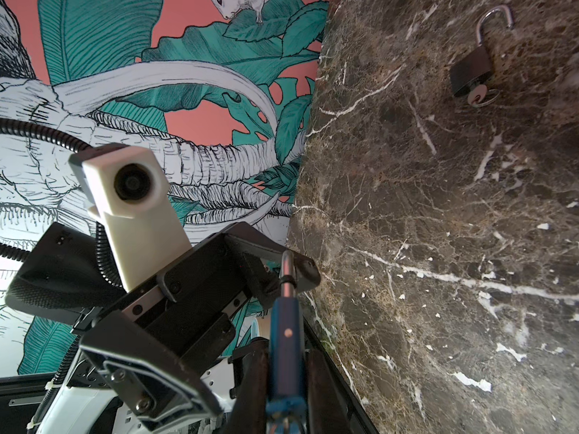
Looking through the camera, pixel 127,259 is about 0.148 m away.
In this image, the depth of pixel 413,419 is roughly 0.260 m.
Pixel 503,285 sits 0.203 m from the camera.
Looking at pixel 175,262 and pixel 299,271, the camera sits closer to pixel 299,271.
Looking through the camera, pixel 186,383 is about 0.091 m away.
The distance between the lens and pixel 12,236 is 0.482 m.
